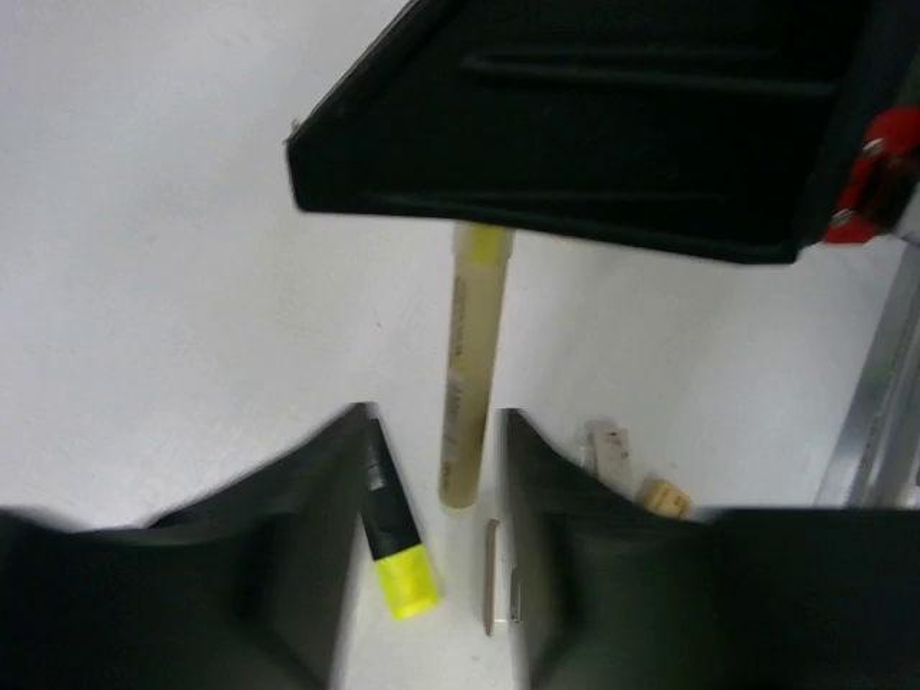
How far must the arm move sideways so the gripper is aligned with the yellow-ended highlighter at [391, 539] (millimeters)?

Left 27 millimeters.

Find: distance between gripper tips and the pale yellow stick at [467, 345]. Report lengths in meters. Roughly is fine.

0.04 meters.

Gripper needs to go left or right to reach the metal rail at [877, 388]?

Right.

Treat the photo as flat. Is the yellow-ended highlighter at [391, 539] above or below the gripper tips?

Below.

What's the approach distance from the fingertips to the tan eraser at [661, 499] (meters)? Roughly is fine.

0.06 meters.

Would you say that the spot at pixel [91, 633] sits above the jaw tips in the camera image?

No.

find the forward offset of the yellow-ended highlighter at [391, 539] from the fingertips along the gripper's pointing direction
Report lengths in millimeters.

29 millimeters.

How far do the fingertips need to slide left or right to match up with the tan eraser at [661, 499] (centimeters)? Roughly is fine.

Right 12 centimeters.

